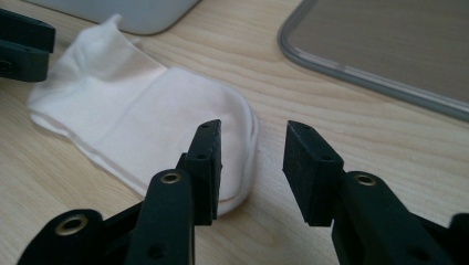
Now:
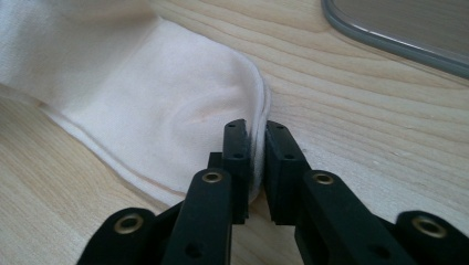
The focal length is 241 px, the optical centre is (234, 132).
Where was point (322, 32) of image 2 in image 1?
[278, 62]
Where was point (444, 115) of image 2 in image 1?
[365, 122]
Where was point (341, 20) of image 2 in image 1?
[292, 52]
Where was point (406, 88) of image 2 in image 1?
[339, 103]
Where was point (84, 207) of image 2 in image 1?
[85, 198]
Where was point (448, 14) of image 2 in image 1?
[373, 47]
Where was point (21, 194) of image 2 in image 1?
[35, 191]
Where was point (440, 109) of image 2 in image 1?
[363, 118]
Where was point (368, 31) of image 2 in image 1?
[314, 61]
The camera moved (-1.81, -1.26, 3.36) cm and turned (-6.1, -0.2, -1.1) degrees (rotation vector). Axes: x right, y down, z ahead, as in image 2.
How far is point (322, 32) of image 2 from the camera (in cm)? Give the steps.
Same point in image 1: (278, 62)
Lens distortion: small
With the camera's turn undone = (278, 62) rotated by (6.1, 0.2, 1.1) degrees = (282, 34)
Parallax in x = 282 - 322 = -40 px
Pixels from centre = 282 - 234 = 48 px
Depth = (focal length * move right - pixels from centre * move ahead) / parallax = (241 * (-1.81) - 48 * 3.36) / (-40) = (-436.21 - 161.28) / (-40) = -597.49 / (-40) = 14.9 cm
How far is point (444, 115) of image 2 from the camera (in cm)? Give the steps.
Same point in image 1: (365, 122)
Lens distortion: small
With the camera's turn undone = (365, 122) rotated by (6.1, 0.2, 1.1) degrees = (368, 99)
Parallax in x = 368 - 444 = -76 px
Pixels from centre = 368 - 234 = 134 px
Depth = (focal length * move right - pixels from centre * move ahead) / parallax = (241 * (-1.81) - 134 * 3.36) / (-76) = (-436.21 - 450.24) / (-76) = -886.45 / (-76) = 11.7 cm
